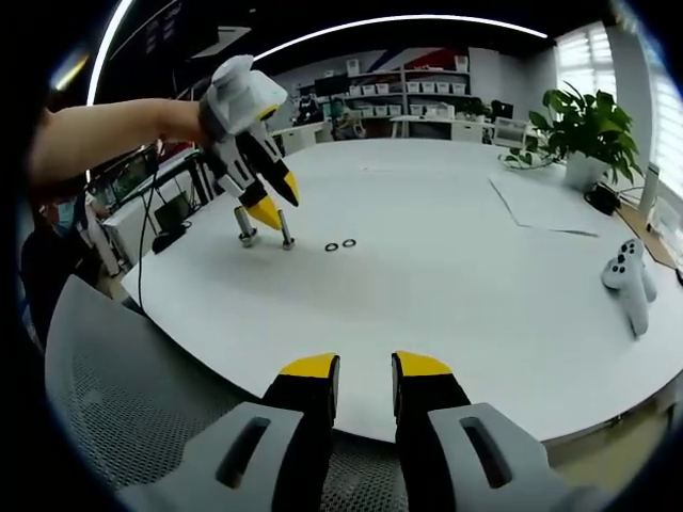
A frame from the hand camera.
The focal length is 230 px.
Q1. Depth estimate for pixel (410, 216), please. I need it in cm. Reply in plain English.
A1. Its depth is about 36.4 cm.

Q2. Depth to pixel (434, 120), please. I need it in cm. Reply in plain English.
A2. It's about 254.2 cm away.

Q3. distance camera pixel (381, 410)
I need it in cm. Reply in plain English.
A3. I'd estimate 14.0 cm.

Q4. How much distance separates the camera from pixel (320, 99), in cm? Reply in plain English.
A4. It's roughly 389.7 cm from the lens.

